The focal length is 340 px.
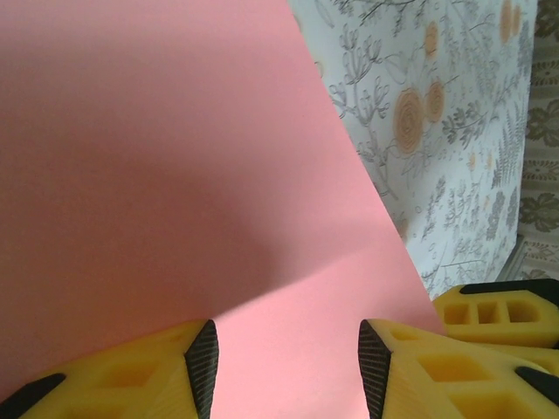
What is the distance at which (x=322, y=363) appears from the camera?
0.410ft

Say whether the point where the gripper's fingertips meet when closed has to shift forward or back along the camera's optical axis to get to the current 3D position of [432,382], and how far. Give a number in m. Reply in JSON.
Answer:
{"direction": "back", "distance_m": 0.034}

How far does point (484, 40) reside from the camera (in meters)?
0.282

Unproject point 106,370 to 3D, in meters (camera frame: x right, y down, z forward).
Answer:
(-0.035, 0.032, 0.066)

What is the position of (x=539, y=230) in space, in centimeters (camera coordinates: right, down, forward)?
(41.9, 3.4, 54.9)

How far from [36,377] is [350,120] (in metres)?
0.144

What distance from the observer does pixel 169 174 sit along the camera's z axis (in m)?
0.084

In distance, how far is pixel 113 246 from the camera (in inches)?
3.05

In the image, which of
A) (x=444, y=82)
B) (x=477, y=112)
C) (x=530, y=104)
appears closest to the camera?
(x=444, y=82)

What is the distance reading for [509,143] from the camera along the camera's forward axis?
15.59 inches

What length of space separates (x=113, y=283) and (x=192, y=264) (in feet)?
0.065

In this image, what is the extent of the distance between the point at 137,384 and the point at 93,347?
0.52 inches

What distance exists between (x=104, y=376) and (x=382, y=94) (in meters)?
0.169

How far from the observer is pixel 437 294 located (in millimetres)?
284

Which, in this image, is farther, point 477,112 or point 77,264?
point 477,112

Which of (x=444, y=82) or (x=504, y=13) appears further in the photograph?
(x=504, y=13)

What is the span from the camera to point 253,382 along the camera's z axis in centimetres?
11.5

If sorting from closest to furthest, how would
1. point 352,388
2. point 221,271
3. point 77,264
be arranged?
point 77,264, point 221,271, point 352,388

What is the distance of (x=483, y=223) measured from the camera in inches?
14.09

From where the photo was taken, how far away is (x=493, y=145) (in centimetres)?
34.4

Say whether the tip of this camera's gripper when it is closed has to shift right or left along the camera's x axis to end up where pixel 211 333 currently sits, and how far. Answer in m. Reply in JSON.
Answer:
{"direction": "left", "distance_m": 0.020}

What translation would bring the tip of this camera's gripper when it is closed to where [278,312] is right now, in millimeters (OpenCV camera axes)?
(-3, -2, 14)

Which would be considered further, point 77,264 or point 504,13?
point 504,13

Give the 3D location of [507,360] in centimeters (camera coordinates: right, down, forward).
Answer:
(4.4, 3.0, 6.6)

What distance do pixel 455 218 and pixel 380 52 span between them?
17.8 cm

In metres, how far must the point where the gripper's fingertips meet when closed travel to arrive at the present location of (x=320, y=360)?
0.038

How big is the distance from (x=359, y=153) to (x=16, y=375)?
15.0 cm
